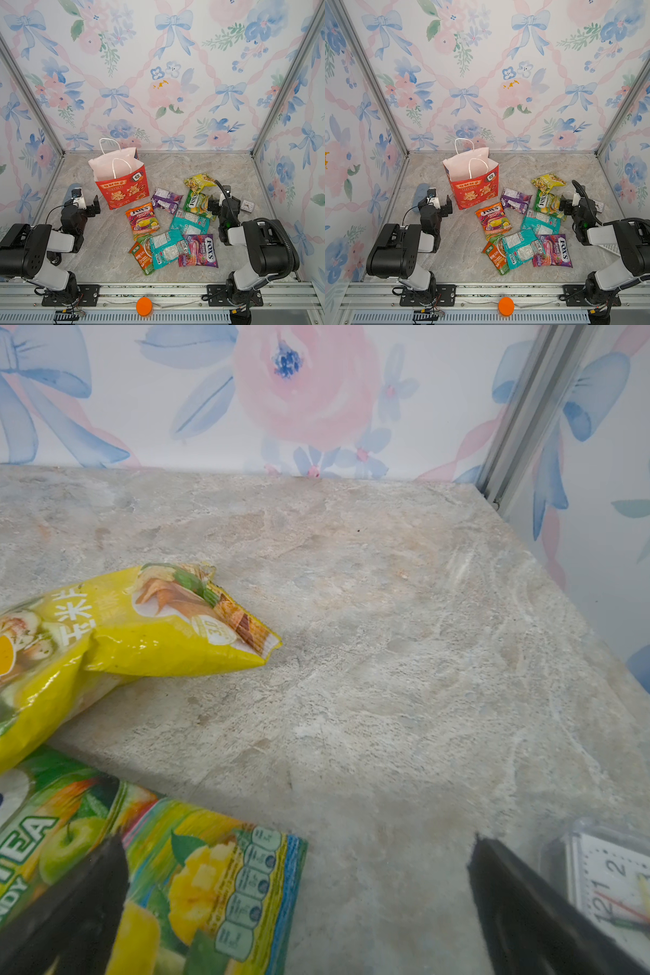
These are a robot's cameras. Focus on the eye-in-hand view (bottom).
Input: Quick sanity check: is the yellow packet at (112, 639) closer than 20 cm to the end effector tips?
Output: Yes
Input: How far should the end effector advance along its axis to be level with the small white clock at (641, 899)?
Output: 2.0 cm
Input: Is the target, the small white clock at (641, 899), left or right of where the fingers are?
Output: Right
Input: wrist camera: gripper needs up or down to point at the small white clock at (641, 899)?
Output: Down
